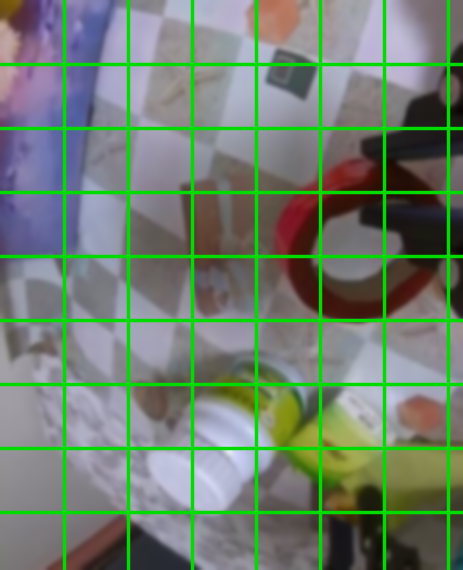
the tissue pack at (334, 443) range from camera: 8.9 in.
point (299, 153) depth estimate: 7.7 in.
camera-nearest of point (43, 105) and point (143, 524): Point (43, 105).
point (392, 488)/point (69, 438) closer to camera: Point (392, 488).
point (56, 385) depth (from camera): 19.4 in.
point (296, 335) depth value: 9.6 in.
